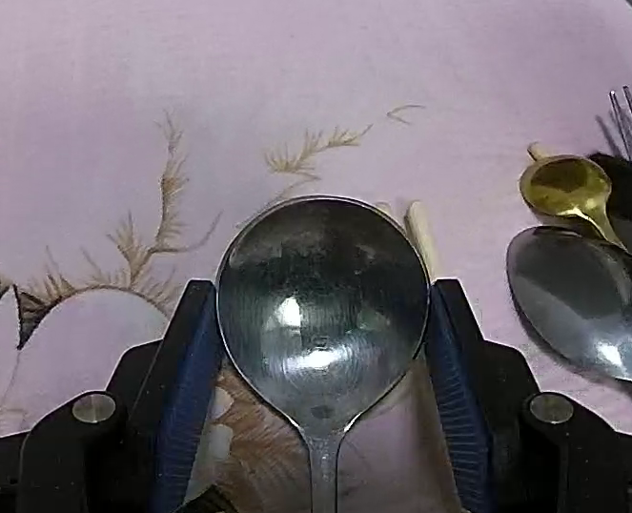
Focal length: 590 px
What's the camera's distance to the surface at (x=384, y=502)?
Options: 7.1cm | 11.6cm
11.6cm

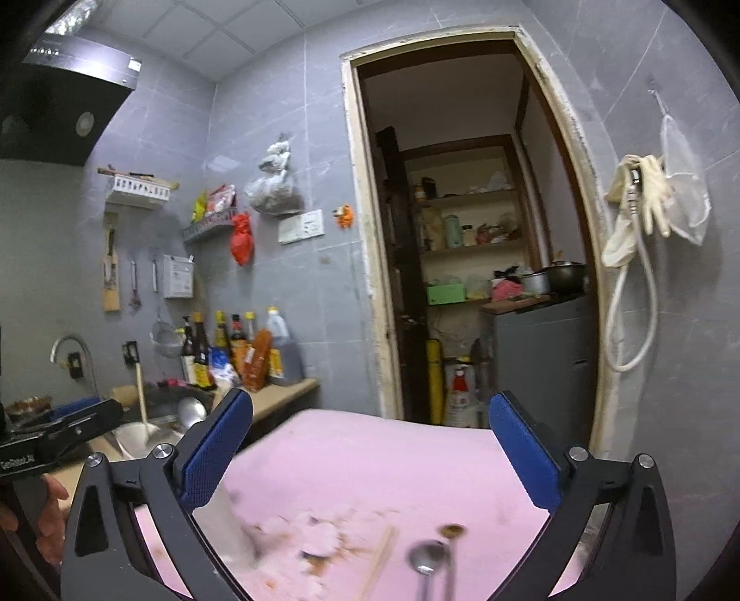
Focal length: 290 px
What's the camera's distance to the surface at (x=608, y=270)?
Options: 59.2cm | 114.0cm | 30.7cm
59.2cm

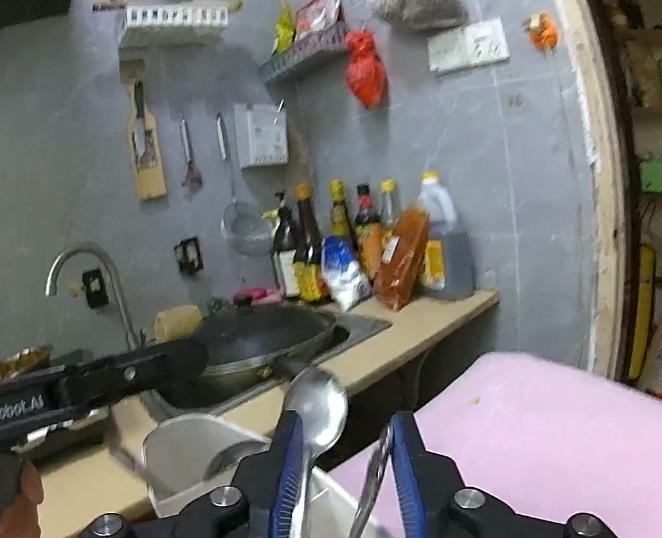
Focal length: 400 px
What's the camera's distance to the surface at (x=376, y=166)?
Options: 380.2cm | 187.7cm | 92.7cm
92.7cm

